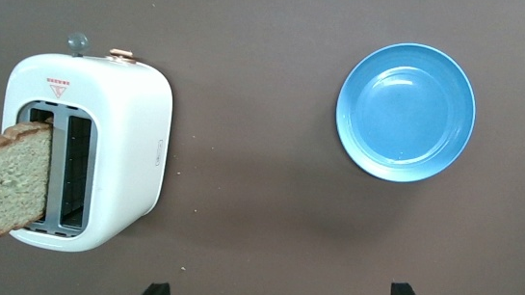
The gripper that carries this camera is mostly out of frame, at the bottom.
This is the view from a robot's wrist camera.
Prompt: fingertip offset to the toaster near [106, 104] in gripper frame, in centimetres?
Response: 20.3 centimeters left, 9.0 centimeters up and 24.0 centimeters forward.

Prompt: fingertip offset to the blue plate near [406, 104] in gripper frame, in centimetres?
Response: 15.7 centimeters right, 9.4 centimeters up and 39.3 centimeters forward.

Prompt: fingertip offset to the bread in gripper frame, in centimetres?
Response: 27.5 centimeters left, 4.4 centimeters up and 21.3 centimeters forward.

